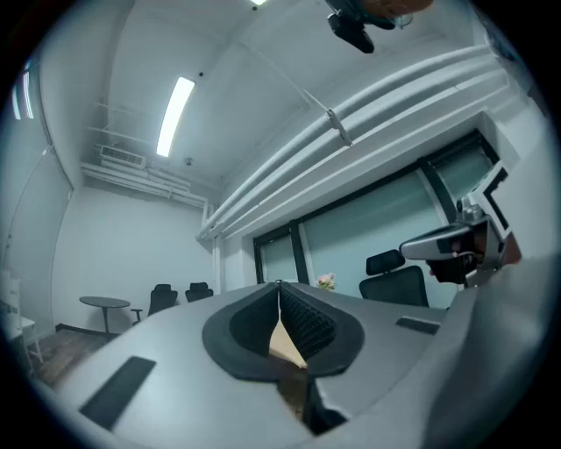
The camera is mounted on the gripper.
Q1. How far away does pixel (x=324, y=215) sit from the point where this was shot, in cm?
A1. around 163.4 cm

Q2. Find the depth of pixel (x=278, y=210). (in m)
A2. around 1.724 m

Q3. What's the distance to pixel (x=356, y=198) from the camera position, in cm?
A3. around 137.0 cm

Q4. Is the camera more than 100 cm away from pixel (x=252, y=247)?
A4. yep

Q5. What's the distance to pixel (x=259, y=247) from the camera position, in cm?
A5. around 234.1 cm

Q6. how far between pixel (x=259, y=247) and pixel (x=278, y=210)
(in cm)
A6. around 94.6 cm

